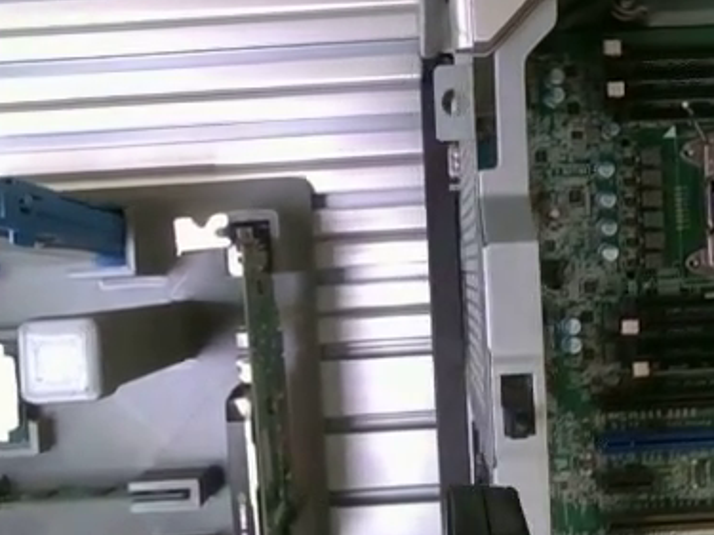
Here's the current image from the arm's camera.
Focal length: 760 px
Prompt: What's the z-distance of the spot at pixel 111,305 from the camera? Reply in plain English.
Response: The camera sees the spot at pixel 111,305 at a depth of 15.9 inches.

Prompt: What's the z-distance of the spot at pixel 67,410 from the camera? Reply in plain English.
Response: The camera sees the spot at pixel 67,410 at a depth of 16.0 inches.

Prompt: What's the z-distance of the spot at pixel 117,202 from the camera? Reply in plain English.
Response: The camera sees the spot at pixel 117,202 at a depth of 14.4 inches.

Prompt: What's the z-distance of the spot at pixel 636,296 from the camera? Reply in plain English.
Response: The camera sees the spot at pixel 636,296 at a depth of 14.3 inches.

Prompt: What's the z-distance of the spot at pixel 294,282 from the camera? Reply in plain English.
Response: The camera sees the spot at pixel 294,282 at a depth of 15.7 inches.

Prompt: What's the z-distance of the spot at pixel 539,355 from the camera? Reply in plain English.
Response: The camera sees the spot at pixel 539,355 at a depth of 8.8 inches.

